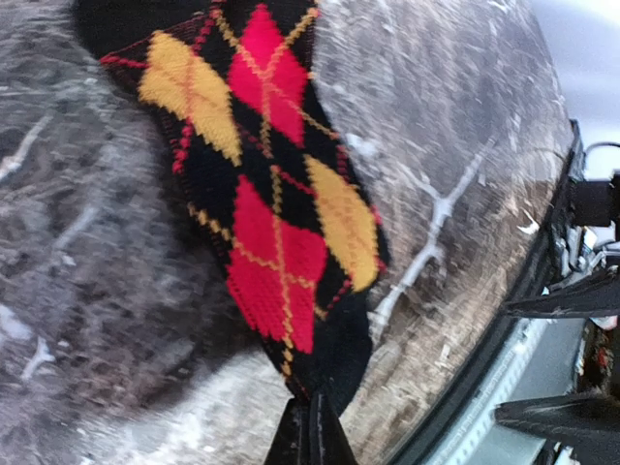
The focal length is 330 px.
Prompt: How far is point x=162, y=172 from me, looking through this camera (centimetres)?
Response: 10.5 cm

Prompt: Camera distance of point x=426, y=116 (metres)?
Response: 0.175 m

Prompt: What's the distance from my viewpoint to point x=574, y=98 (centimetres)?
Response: 37.3 cm

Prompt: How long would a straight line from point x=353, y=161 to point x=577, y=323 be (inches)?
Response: 23.6 in

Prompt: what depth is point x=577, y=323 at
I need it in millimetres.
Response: 447 mm

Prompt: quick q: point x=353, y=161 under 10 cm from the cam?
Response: no

